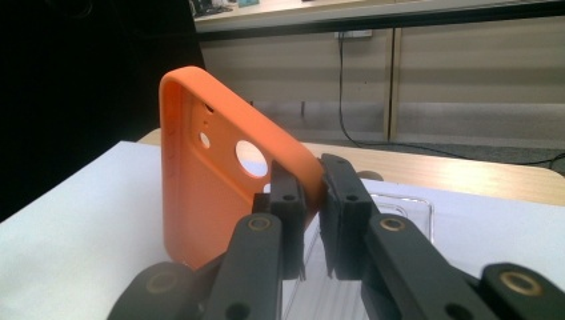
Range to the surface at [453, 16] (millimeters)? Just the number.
845
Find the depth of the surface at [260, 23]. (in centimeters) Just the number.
114.2
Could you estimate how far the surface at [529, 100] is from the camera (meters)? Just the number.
1.248
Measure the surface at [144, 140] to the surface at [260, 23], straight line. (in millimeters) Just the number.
715
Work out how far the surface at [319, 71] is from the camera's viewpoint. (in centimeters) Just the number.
149.3
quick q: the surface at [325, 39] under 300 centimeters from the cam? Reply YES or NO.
YES
